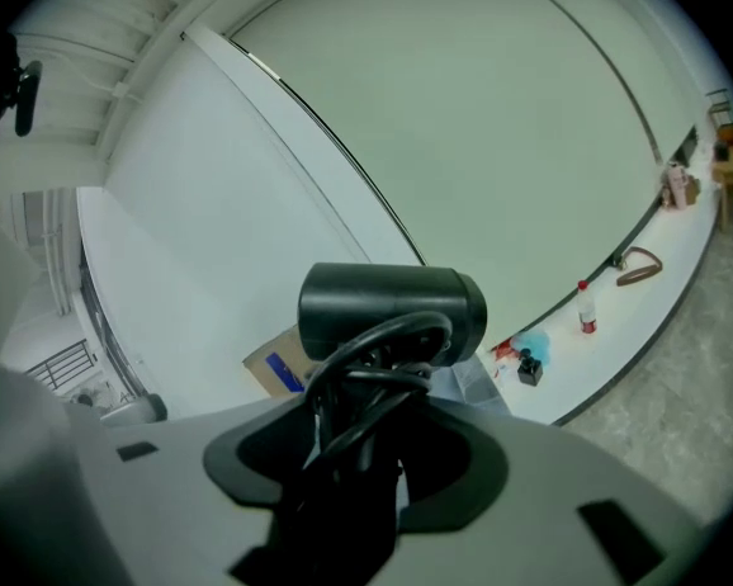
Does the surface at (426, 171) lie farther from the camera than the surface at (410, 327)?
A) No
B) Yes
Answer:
B
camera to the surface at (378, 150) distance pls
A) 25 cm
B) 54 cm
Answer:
B
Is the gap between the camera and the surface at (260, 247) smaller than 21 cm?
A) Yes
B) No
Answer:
B
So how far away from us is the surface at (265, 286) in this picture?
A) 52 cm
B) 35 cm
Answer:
A
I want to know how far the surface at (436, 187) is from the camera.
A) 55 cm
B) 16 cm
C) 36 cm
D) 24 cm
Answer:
A
